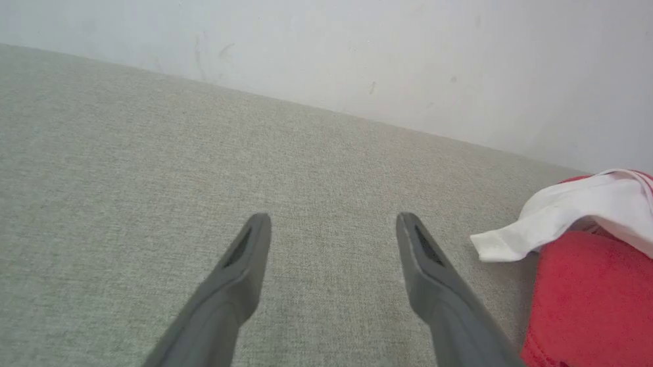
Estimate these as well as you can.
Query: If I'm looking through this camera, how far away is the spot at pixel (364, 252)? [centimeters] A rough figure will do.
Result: 19
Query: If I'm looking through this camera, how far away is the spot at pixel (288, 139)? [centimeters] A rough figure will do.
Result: 28
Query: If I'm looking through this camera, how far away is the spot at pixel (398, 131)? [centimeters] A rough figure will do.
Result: 37
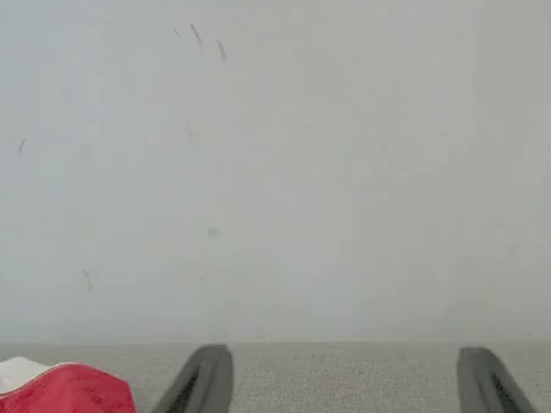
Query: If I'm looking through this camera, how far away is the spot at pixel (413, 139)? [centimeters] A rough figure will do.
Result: 48
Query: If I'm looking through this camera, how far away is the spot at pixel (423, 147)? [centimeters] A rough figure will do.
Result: 49
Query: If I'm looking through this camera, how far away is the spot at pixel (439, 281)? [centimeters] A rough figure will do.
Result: 53
